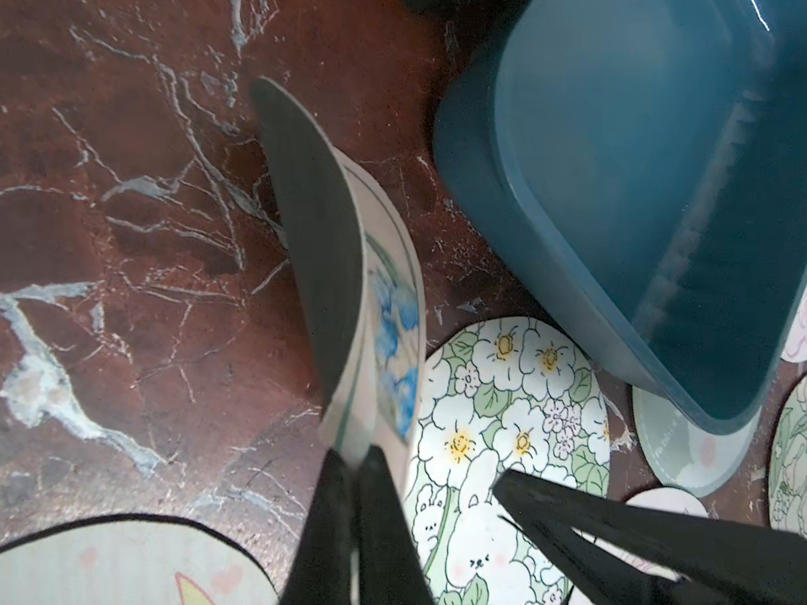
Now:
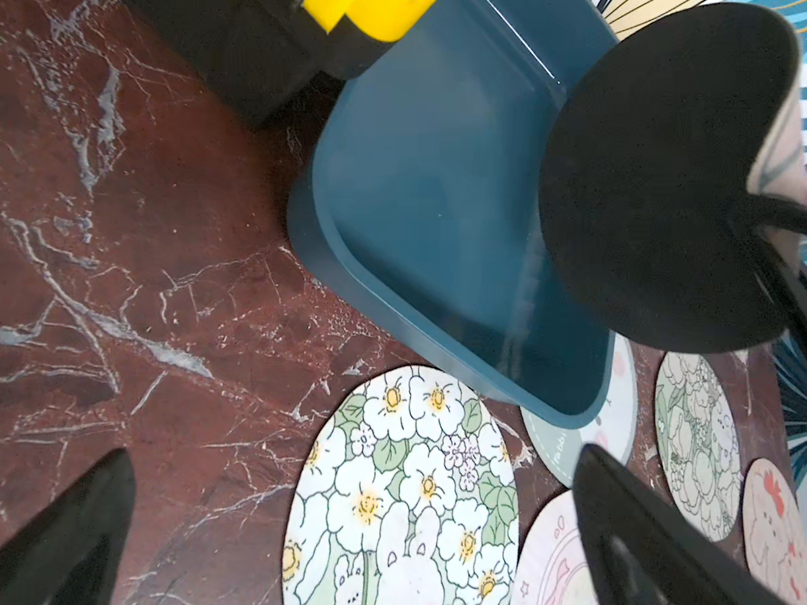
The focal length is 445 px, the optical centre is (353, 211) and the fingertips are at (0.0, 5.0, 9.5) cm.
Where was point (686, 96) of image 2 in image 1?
out of view
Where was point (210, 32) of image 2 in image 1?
out of view
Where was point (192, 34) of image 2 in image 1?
out of view
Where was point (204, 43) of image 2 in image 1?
out of view
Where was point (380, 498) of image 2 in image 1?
[473, 441]
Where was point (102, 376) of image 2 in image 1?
[229, 249]
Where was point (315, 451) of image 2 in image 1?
[418, 377]
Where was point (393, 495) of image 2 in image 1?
[487, 442]
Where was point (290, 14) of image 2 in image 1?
out of view
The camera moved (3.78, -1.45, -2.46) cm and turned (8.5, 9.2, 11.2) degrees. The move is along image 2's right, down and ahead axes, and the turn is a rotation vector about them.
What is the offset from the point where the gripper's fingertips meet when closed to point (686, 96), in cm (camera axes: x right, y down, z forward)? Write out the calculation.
Match in image 1: out of view, so can't triangulate
Estimated depth ≈ 23.3 cm
Right of the camera ≈ 17.5 cm
Down from the camera ≈ -5.7 cm
Offset = (right, down, depth) - fingertips = (17.5, -5.7, 23.3) - (0.0, 5.0, 9.5) = (17.5, -10.7, 13.8) cm
Between the fingers? no
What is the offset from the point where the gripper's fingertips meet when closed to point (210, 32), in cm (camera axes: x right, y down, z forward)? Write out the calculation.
Match in image 1: out of view, so can't triangulate
Estimated depth ≈ 22.3 cm
Right of the camera ≈ -7.2 cm
Down from the camera ≈ -8.4 cm
Offset = (right, down, depth) - fingertips = (-7.2, -8.4, 22.3) - (0.0, 5.0, 9.5) = (-7.2, -13.4, 12.8) cm
Between the fingers? no
